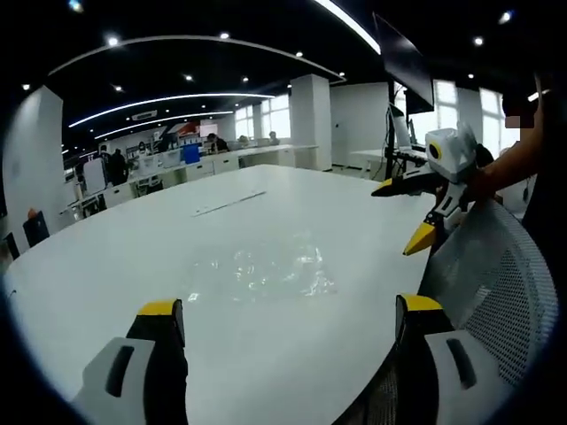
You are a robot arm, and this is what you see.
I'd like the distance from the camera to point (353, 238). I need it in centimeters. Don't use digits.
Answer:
forty centimetres
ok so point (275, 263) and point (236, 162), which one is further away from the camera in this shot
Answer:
point (236, 162)
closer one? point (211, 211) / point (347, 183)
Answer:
point (211, 211)
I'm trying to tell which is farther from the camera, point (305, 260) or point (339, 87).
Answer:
point (339, 87)
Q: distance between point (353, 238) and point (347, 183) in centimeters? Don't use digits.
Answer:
forty-eight centimetres
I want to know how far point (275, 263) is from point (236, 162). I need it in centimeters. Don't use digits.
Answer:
two hundred sixty-four centimetres
